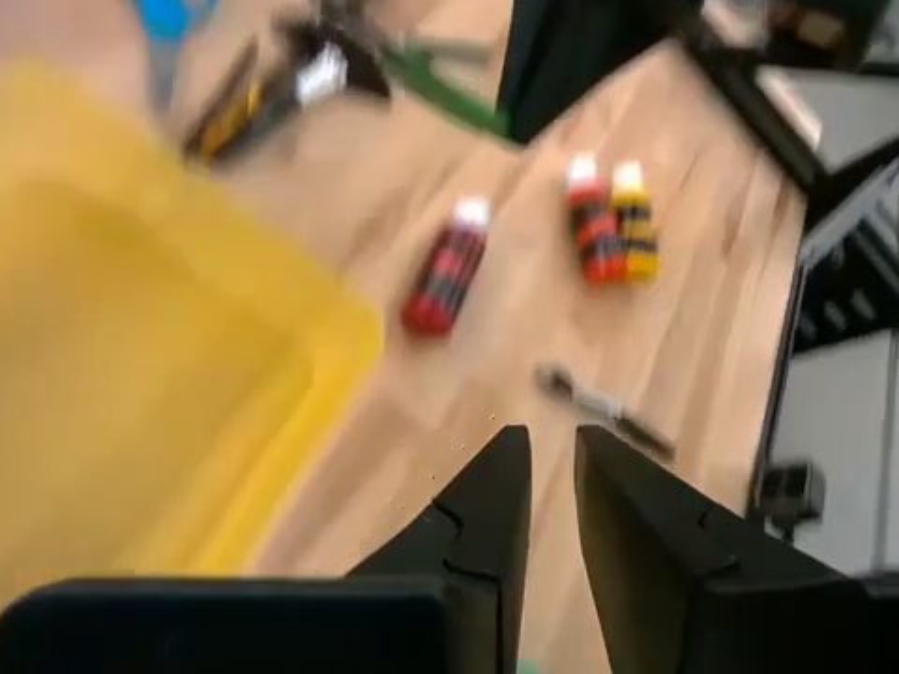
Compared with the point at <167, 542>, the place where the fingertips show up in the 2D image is higher.
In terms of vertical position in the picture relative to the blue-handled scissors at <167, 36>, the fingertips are further down.
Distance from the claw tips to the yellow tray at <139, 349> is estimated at 0.254 metres.
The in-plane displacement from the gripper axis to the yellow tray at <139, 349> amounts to 0.182 metres to the left and 0.045 metres down.
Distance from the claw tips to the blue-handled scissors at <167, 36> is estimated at 0.357 metres.
